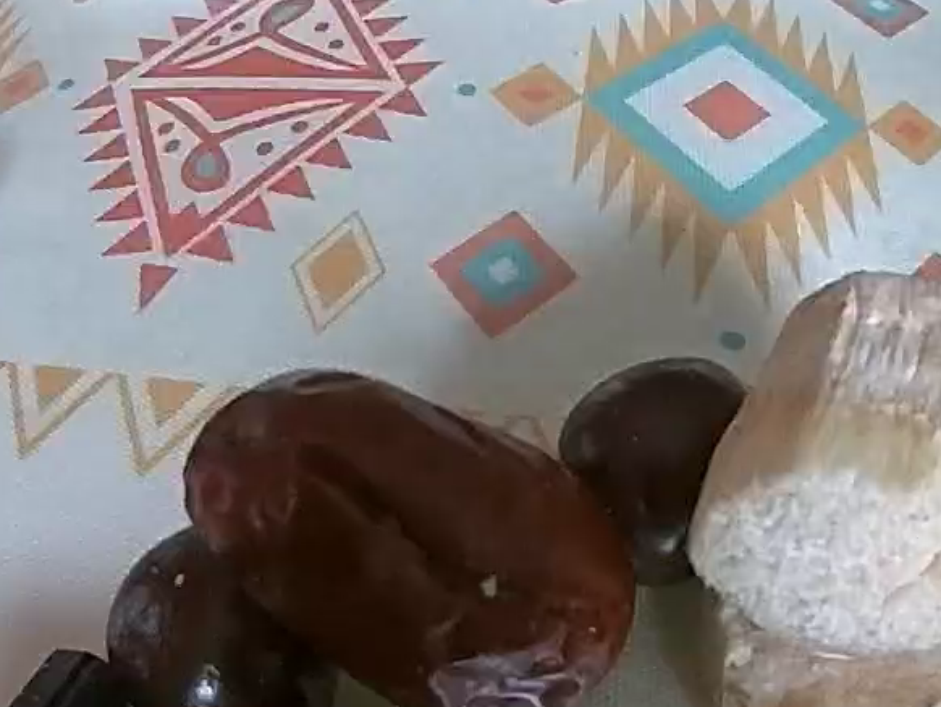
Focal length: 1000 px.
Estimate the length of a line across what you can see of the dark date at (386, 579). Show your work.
True size: about 2.6 cm
Edges: (333, 661), (484, 429)
Apparent size = sqrt((484 - 333)^2 + (661 - 429)^2) = 277 px
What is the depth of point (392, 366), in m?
0.14
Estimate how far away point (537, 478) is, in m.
0.09
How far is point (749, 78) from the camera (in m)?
0.18
